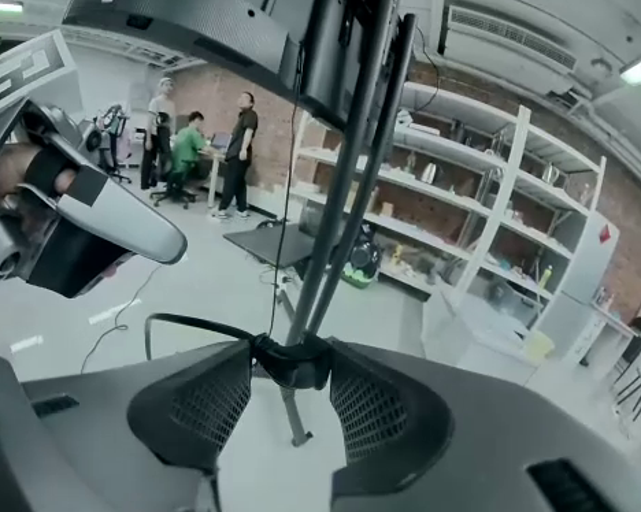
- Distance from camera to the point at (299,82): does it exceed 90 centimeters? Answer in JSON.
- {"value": false}
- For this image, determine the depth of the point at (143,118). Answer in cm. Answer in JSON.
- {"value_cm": 312}
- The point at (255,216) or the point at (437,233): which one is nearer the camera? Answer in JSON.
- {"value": "point at (437,233)"}
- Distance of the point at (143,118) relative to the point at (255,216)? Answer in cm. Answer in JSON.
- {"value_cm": 401}
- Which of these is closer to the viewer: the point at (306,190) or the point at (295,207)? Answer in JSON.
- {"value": "point at (306,190)"}
